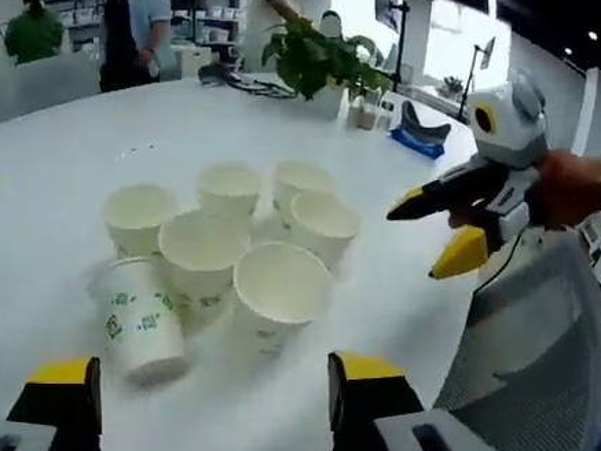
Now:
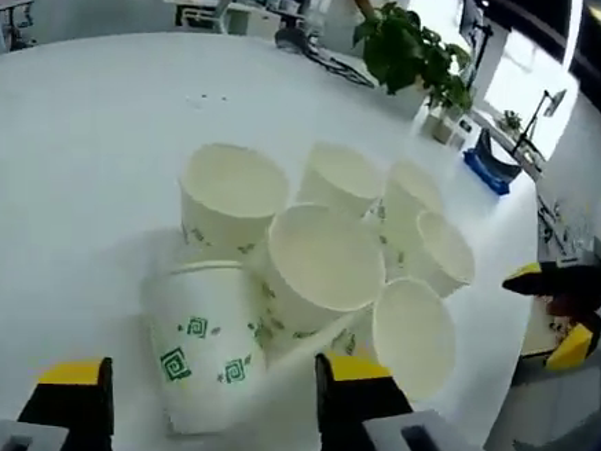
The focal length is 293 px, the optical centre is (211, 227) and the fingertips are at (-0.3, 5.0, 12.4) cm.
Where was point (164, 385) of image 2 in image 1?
[110, 343]
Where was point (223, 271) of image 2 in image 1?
[135, 264]
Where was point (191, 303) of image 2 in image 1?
[116, 285]
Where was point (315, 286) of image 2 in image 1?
[193, 260]
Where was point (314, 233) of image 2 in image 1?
[195, 228]
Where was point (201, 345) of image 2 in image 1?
[126, 310]
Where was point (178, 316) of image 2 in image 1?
[109, 296]
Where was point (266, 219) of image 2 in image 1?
[158, 226]
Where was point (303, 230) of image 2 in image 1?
[185, 228]
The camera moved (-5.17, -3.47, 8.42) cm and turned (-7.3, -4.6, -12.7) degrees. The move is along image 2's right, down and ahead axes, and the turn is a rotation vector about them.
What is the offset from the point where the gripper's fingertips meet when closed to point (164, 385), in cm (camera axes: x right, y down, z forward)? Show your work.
Same point in image 1: (110, 343)
Lens distortion: large, but it has little effect on this depth
With the camera's turn undone = (110, 343) rotated by (7.3, 4.6, 12.7) degrees = (121, 279)
Shift in y = 279 - 385 = -106 px
Pixels from centre = 279 - 227 = 52 px
Depth = (focal length * move down - pixels from centre * move ahead) / shift = (293 * (-3.47) - 52 * 8.42) / (-106) = (-1016.71 - 437.84) / (-106) = -1454.55 / (-106) = 13.7 cm
Right of the camera: about -2.5 cm
Down from the camera: about 8.3 cm
Offset = (right, down, depth) - fingertips = (-2.5, 8.3, 13.7) - (-0.3, 5.0, 12.4) = (-2.2, 3.3, 1.3) cm
Between the fingers? no
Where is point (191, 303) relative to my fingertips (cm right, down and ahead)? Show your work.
Same point in image 1: (116, 285)
Lens distortion: small
With the camera's turn undone = (116, 285) rotated by (7.3, 4.6, 12.7) degrees = (136, 228)
Shift in y = 228 - 303 = -75 px
Pixels from centre = 228 - 227 = 1 px
Depth = (focal length * move down - pixels from centre * move ahead) / shift = (293 * (-3.47) - 1 * 8.42) / (-75) = (-1016.71 - 8.42) / (-75) = -1025.13 / (-75) = 13.7 cm
Right of the camera = (x - centre x) * depth / focal length = (191 - 211) * 13.7 / 293 = -0.9 cm
Down from the camera = (y - centre y) * depth / focal length = (303 - 227) * 13.7 / 293 = 3.6 cm
Offset = (right, down, depth) - fingertips = (-0.9, 3.6, 13.7) - (-0.3, 5.0, 12.4) = (-0.6, -1.4, 1.3) cm
Between the fingers? maybe
